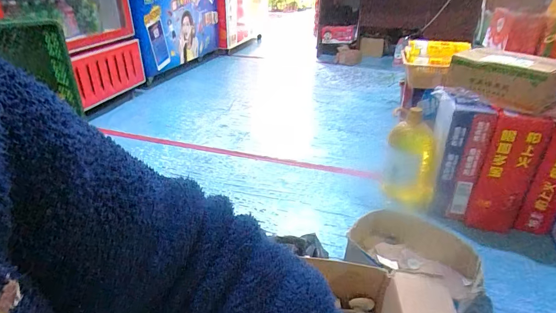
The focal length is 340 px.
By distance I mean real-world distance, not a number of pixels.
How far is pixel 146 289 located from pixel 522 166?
4.059 feet

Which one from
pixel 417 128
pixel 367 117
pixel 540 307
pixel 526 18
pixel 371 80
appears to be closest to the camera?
pixel 540 307

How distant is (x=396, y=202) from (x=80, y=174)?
1.28 m

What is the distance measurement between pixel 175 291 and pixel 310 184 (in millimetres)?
1203

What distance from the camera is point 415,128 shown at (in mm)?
1304

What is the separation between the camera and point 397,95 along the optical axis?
2.29m

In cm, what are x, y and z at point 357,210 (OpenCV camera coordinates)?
(29.1, 19.9, 128.7)

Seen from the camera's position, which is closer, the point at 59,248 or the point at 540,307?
the point at 59,248

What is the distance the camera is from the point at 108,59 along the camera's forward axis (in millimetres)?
2440

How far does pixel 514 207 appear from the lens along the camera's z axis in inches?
46.71

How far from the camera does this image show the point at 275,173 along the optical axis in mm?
1466

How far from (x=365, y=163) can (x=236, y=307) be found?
4.629 feet

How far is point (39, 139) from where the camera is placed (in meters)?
0.16

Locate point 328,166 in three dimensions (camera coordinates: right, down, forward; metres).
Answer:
(0.229, 0.046, 1.599)

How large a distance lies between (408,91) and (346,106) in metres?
0.50

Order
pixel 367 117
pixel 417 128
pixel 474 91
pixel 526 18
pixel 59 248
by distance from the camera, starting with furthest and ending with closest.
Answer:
pixel 367 117, pixel 526 18, pixel 417 128, pixel 474 91, pixel 59 248

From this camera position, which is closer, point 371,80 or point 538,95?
point 538,95

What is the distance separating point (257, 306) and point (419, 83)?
1.75 metres

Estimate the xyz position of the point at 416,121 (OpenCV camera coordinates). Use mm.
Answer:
(510, -131, 1295)

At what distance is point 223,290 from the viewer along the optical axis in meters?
0.23

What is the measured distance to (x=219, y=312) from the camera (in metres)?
0.24

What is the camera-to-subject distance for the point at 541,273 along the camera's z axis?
3.541 feet

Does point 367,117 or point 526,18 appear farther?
point 367,117
